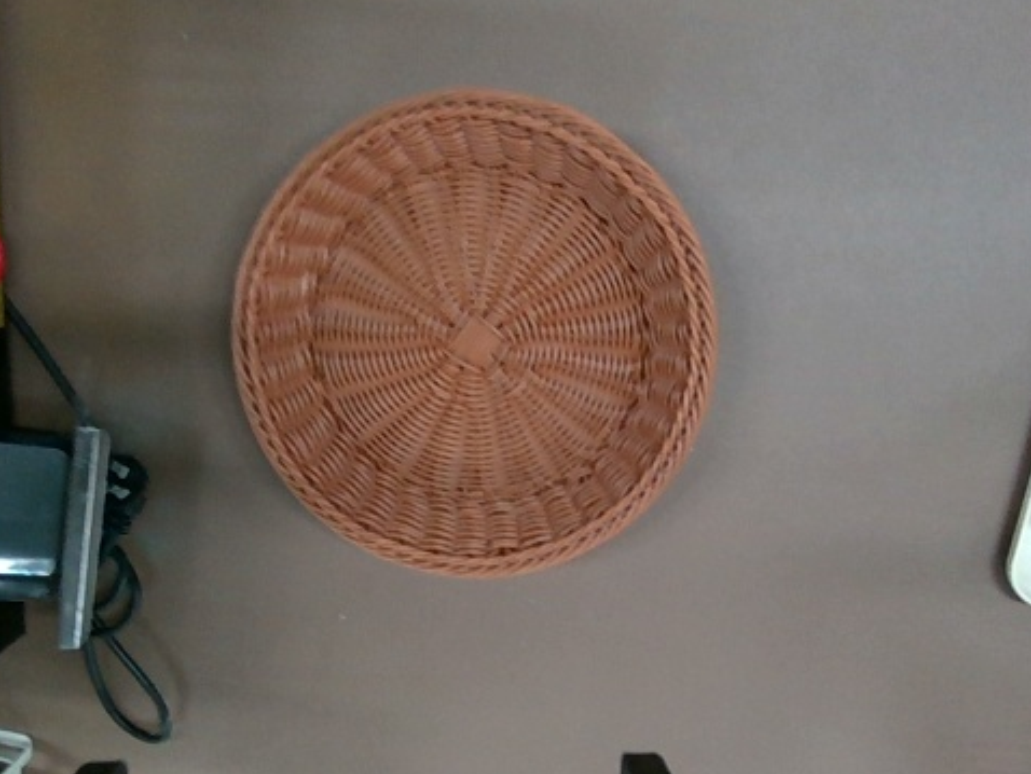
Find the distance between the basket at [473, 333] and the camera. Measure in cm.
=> Around 54.3 cm.
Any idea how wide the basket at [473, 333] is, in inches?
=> Around 11.5 in.
